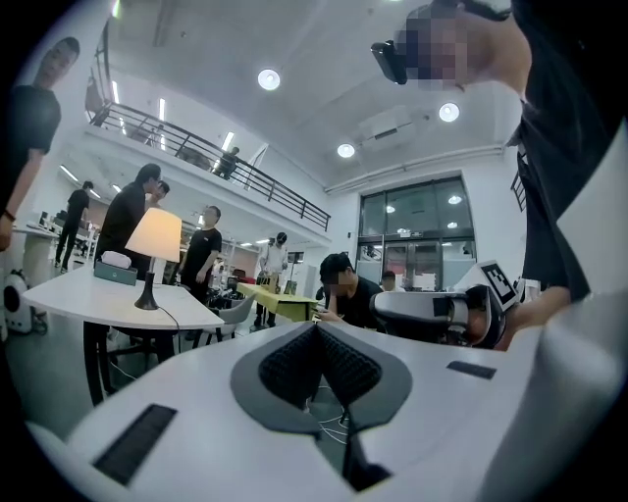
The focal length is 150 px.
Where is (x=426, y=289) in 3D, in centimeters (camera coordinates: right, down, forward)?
(286.1, 96.3, 322.1)

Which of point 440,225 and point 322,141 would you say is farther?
point 322,141

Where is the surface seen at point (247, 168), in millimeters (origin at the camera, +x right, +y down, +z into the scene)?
(-1825, -2311, 3560)

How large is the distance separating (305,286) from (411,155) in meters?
5.507

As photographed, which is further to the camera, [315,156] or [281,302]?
[315,156]

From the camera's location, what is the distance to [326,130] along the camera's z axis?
377.6 centimetres

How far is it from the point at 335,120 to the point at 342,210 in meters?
3.009

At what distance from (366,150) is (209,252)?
16.284 feet

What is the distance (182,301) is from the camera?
0.571 m

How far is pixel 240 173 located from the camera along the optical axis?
3472 mm

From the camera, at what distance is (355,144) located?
12.851 ft

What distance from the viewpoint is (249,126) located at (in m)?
3.311

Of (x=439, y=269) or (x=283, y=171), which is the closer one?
(x=439, y=269)

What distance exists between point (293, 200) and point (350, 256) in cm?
253.6

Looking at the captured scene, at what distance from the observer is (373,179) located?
15.050 feet

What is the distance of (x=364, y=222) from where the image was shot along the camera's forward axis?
4991mm

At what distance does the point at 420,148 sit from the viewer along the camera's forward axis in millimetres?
3357
